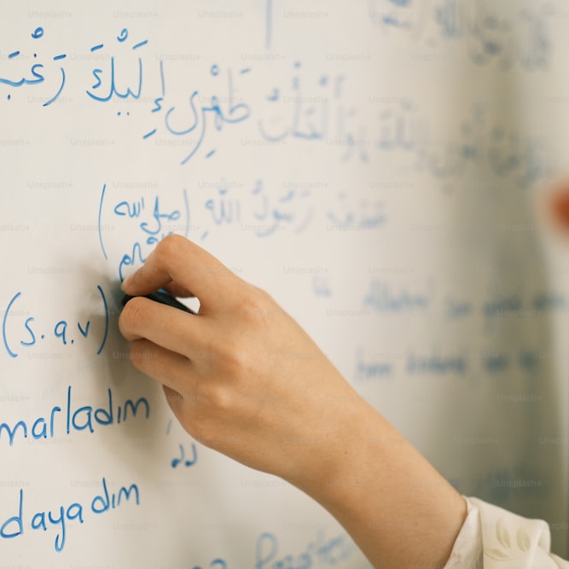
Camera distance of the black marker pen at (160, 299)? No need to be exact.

43 centimeters

